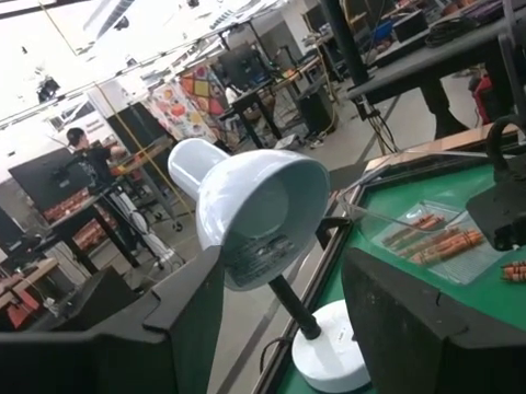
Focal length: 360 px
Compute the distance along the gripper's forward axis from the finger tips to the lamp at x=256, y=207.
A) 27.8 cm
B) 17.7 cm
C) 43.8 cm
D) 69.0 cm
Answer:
B
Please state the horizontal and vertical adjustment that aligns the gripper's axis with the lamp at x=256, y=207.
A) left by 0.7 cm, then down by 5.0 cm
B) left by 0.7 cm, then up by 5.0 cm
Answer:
A
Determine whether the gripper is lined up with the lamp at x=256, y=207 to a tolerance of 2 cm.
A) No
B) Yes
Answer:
A
